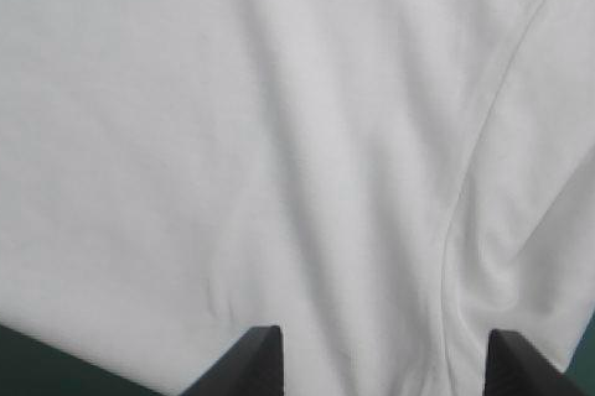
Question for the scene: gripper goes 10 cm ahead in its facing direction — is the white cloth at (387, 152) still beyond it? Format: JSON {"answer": true}
